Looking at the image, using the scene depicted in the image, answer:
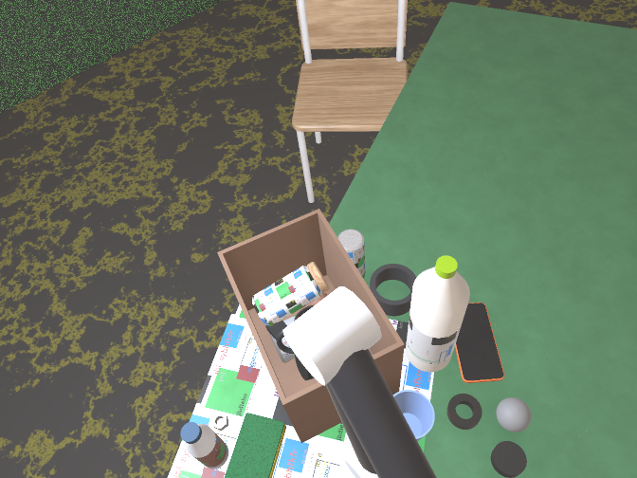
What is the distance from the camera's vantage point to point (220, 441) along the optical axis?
857 mm

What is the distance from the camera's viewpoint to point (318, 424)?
33.84 inches

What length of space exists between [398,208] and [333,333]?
75.9 centimetres

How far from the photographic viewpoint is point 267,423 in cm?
89.9

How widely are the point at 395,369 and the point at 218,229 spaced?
5.079 feet

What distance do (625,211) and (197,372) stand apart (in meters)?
1.461

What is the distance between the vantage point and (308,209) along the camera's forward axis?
226.3 centimetres

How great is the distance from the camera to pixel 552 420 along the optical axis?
884mm

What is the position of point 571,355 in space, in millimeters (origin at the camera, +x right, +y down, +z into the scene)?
(476, 219, 948)

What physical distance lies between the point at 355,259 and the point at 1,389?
163.9cm

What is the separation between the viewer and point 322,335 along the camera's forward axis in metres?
0.465

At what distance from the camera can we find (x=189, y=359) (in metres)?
1.895

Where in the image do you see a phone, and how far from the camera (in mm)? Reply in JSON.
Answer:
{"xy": [478, 347], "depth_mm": 965}

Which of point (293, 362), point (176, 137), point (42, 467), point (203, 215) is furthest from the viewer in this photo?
point (176, 137)

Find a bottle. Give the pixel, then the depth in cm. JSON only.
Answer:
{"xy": [204, 445], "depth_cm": 79.9}

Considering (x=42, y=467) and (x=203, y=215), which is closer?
(x=42, y=467)

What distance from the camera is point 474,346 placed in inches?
38.05

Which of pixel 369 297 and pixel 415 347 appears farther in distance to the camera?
pixel 415 347

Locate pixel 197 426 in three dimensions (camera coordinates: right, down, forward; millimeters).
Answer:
(-188, 291, 784)
